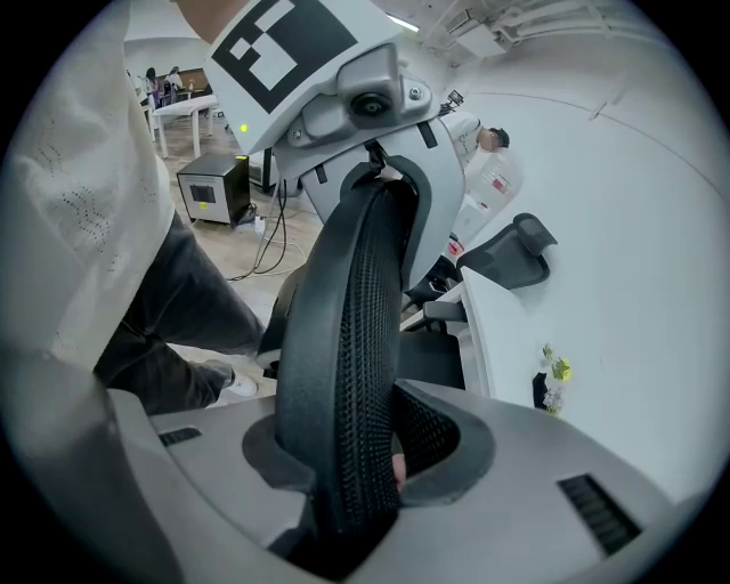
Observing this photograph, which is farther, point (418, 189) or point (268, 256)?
point (268, 256)

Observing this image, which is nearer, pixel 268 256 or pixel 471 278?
pixel 471 278

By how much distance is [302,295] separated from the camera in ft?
0.224

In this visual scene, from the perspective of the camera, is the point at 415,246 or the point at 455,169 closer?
the point at 455,169

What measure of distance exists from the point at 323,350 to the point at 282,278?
1.477m

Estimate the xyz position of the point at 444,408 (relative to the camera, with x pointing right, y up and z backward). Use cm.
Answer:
(3.5, -5.3, -6.7)

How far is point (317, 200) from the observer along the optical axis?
4.89 inches

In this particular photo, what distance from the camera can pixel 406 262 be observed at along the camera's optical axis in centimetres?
13.9

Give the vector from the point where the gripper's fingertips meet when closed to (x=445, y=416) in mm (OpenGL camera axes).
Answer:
(41, 0, 44)

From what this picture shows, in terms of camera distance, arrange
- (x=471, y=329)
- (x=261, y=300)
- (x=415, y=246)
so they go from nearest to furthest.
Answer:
1. (x=415, y=246)
2. (x=471, y=329)
3. (x=261, y=300)

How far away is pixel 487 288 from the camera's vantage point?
80.4 centimetres

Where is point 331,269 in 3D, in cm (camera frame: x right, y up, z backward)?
(-1.6, 1.1, -7.4)

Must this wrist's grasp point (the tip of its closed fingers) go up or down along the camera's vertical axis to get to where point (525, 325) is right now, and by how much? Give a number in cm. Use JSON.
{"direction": "down", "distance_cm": 13.8}

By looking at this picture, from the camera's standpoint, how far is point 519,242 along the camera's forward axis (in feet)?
3.256

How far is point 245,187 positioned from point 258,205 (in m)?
0.291

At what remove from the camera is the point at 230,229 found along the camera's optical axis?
1.315 metres

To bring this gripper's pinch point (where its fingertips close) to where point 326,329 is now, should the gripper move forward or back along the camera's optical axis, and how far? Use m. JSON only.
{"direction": "back", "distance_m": 0.042}

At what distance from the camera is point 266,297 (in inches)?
48.78

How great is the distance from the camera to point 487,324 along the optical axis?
2.109ft

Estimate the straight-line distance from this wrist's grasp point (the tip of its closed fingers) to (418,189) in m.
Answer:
0.133

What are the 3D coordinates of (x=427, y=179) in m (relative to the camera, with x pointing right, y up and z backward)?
(0.039, 0.076, -0.099)

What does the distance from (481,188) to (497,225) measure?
0.367 m

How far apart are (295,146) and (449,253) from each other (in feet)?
5.654

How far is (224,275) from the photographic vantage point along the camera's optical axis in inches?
44.56

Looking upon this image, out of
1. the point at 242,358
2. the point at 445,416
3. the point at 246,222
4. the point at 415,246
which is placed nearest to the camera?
the point at 445,416

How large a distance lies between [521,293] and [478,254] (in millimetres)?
476

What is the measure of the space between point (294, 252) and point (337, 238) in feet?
5.276
